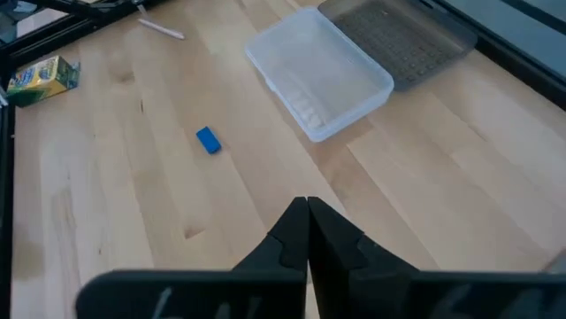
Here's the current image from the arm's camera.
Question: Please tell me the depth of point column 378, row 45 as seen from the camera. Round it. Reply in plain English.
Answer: Point column 378, row 45 lies at roughly 43 cm from the camera.

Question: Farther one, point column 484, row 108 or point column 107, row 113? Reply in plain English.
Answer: Ranking point column 484, row 108 and point column 107, row 113 by depth, the farther comes out as point column 107, row 113.

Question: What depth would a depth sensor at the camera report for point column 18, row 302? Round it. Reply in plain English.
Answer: Seen from the camera, point column 18, row 302 lies at a depth of 36 cm.

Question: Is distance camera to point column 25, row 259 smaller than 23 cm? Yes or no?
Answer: no

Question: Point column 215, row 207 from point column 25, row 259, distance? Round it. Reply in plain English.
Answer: The distance from point column 215, row 207 to point column 25, row 259 is 28 cm.

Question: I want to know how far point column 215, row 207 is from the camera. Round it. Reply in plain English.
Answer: From where the picture was taken, point column 215, row 207 is about 37 cm away.

